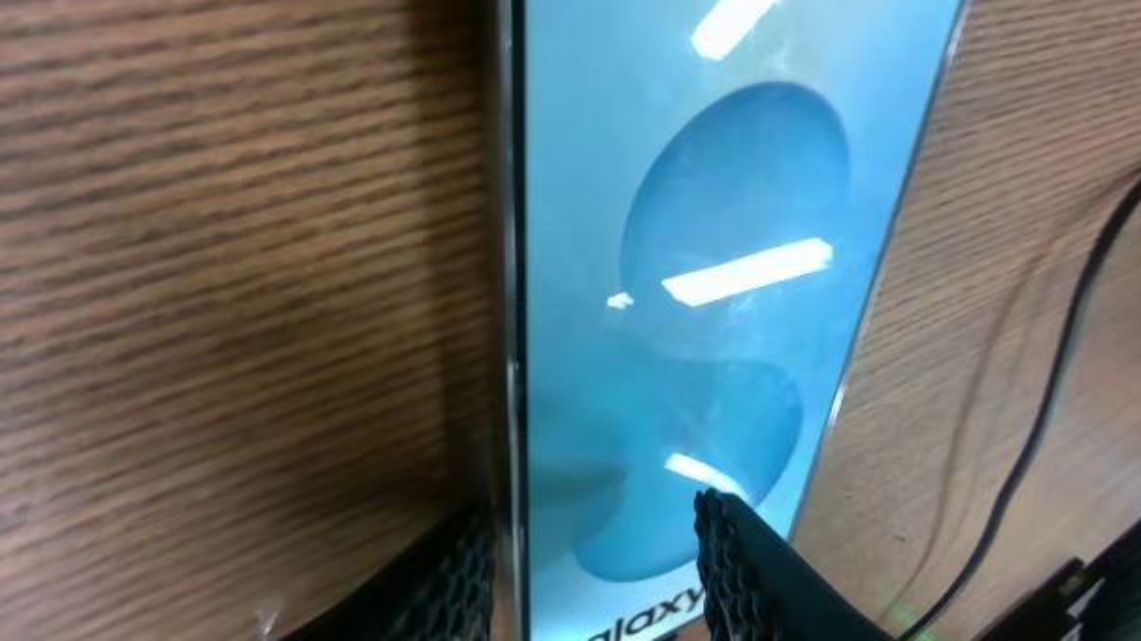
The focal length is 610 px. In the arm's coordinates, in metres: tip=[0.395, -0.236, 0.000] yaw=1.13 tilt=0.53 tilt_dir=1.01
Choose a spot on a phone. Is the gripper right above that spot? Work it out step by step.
Phone: at (713, 85)
Where the gripper would land: (580, 495)
Offset right in the picture ~ 0.017 m
Offset up in the picture ~ 0.063 m
Picture right, in the arm's axes = (cos(yaw), sin(yaw)) = (cos(1.13), sin(1.13)) = (0.427, 0.904)
Picture up, in the arm's axes = (-sin(yaw), cos(yaw)) = (-0.904, 0.427)
Move = offset right * picture right + offset up * picture up = 0.017 * (0.427, 0.904) + 0.063 * (-0.904, 0.427) = (-0.050, 0.042) m
New position = tip + move = (0.395, -0.236) + (-0.050, 0.042) = (0.345, -0.194) m
Distance to move = sqrt((-0.050)**2 + 0.042**2) = 0.065 m
Lined up (within 0.02 m)? 0.065 >= 0.02, so no
